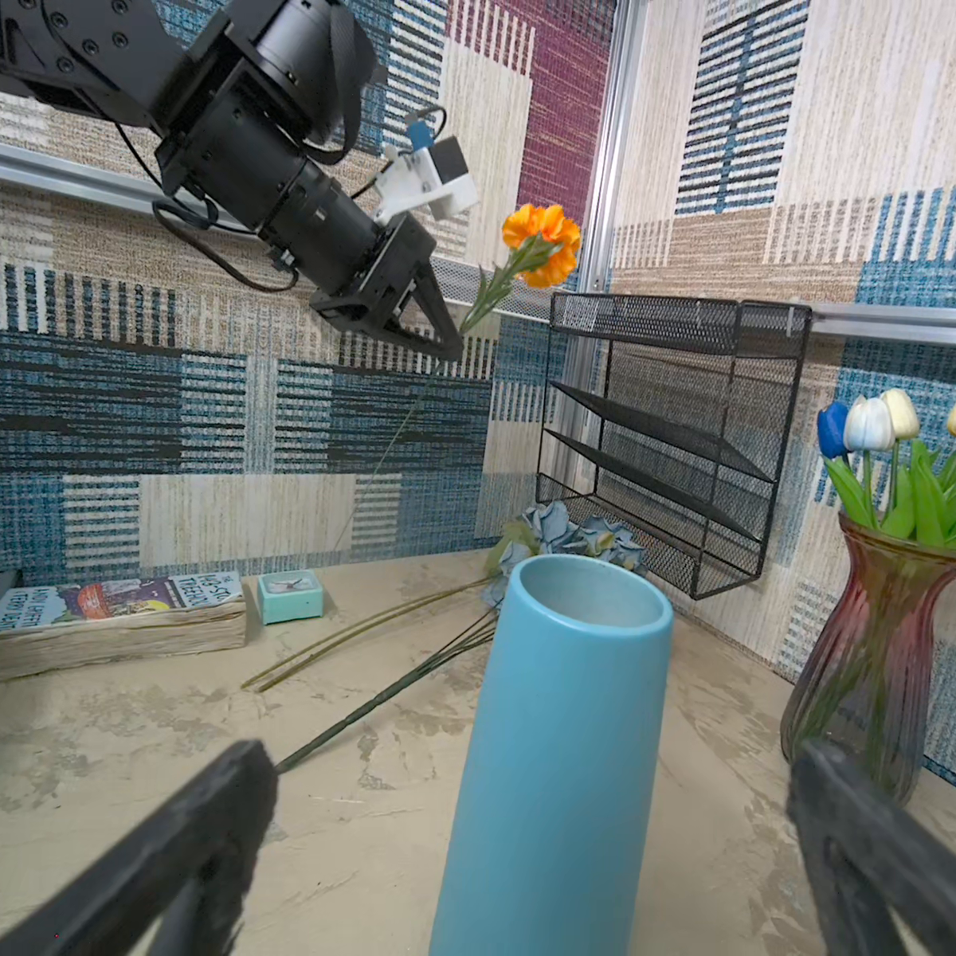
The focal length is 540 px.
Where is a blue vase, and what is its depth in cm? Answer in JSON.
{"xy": [546, 844], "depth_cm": 21.3}
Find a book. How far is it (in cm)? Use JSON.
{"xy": [52, 625], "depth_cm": 44.8}
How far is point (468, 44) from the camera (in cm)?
72.6
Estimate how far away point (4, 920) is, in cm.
27.9
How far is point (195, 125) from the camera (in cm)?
28.9
